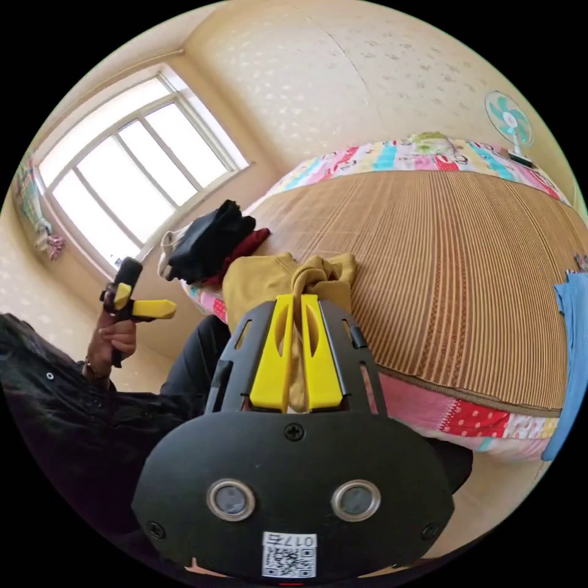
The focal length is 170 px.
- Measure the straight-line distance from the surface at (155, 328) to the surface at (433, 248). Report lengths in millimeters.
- 1946 millimetres
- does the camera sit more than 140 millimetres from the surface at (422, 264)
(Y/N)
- Y
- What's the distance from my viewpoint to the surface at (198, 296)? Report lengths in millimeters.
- 719 millimetres
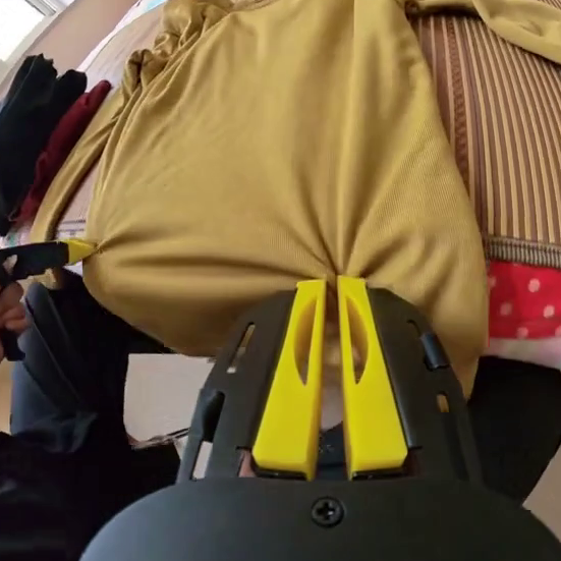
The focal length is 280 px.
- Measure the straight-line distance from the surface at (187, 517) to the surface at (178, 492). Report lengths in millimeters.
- 6 millimetres
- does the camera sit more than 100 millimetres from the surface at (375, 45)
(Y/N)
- Y
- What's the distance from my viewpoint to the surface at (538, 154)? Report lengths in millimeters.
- 136 millimetres
